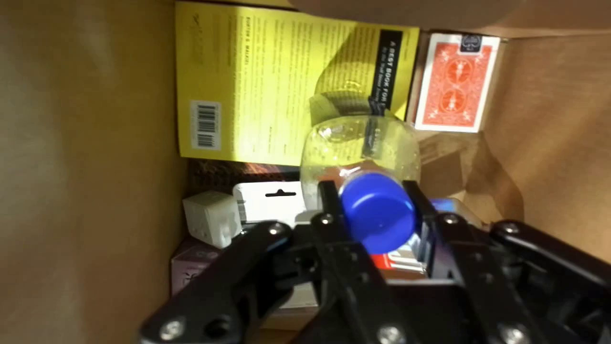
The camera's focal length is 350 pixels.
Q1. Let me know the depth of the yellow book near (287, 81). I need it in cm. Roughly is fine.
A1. 31

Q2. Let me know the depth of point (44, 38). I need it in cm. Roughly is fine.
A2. 15

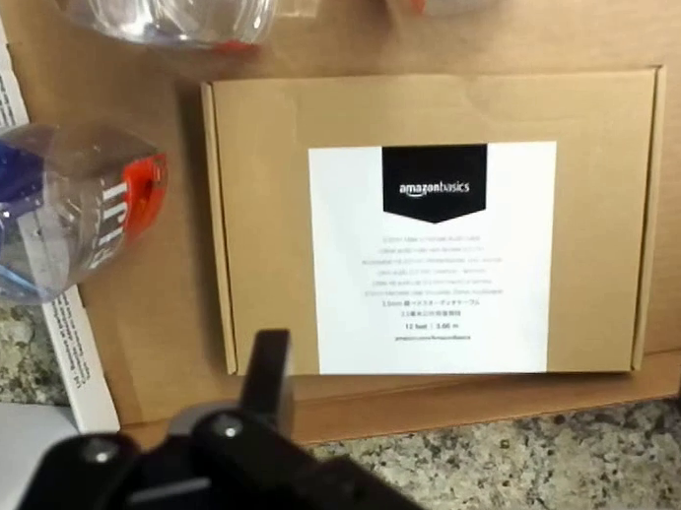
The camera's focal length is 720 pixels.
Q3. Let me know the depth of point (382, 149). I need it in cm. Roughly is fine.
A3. 38

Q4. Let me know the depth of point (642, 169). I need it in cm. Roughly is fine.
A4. 38

